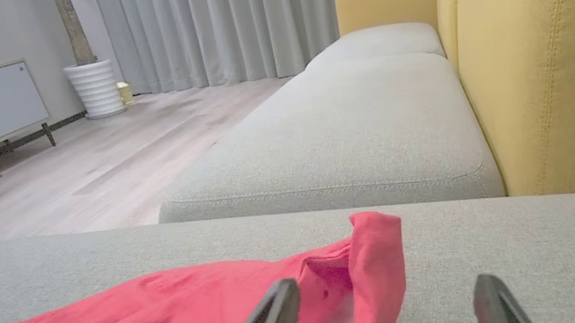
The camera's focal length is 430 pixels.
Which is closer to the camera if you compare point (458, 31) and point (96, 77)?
point (458, 31)
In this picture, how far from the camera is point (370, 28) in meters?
2.78
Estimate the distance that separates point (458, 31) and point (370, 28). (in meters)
1.40
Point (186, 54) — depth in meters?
4.23
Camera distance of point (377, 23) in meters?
2.83
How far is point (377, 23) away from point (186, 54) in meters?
1.98
